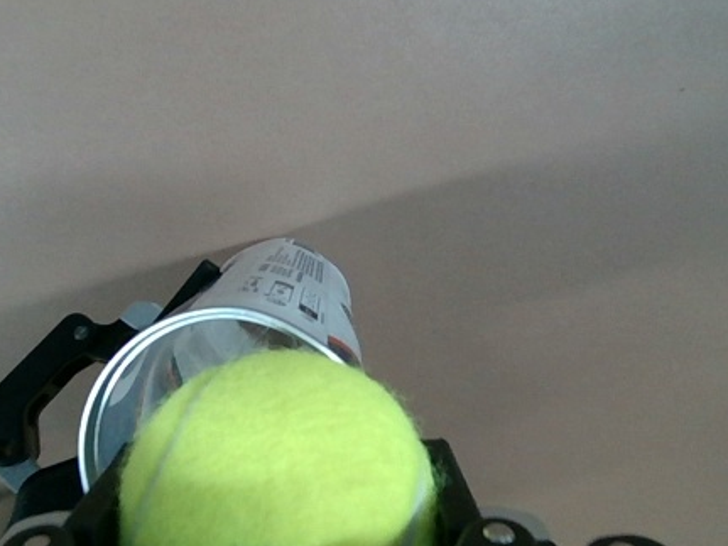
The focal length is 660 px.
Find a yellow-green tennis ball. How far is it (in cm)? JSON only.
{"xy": [281, 504], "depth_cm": 12.3}
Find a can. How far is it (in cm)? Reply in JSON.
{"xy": [281, 296], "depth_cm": 21.7}
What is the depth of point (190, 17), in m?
0.339
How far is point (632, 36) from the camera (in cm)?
35.2
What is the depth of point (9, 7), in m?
0.333
